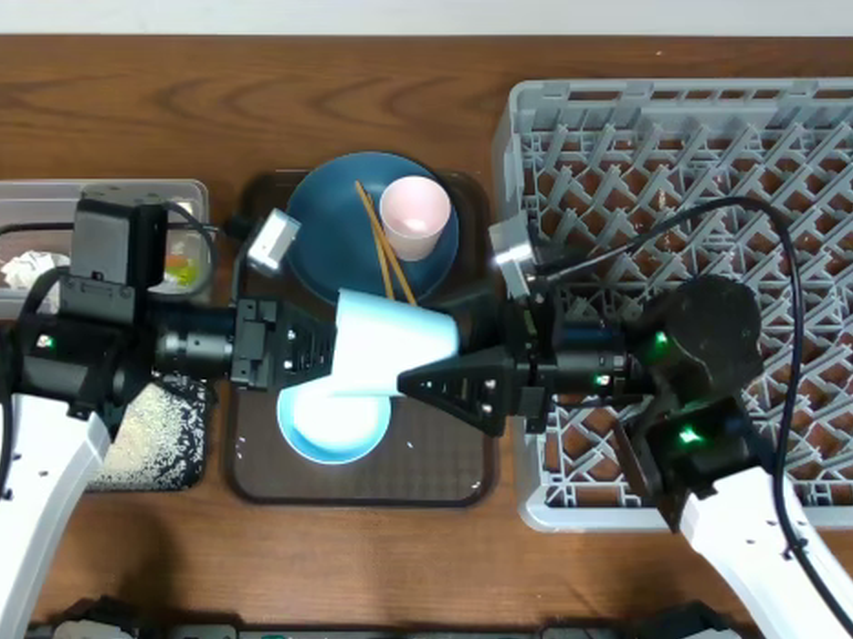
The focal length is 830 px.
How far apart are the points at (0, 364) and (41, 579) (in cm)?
12.6
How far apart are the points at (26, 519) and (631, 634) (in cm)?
53.2
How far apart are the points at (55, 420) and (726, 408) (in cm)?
43.4
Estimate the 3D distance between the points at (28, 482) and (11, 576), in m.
0.050
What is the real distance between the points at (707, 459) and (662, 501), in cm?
5.0
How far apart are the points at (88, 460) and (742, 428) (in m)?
0.419
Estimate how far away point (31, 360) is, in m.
0.494
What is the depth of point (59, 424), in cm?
47.3
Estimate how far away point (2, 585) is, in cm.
42.8
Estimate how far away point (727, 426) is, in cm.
55.4
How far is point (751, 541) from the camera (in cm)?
50.2
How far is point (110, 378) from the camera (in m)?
0.499
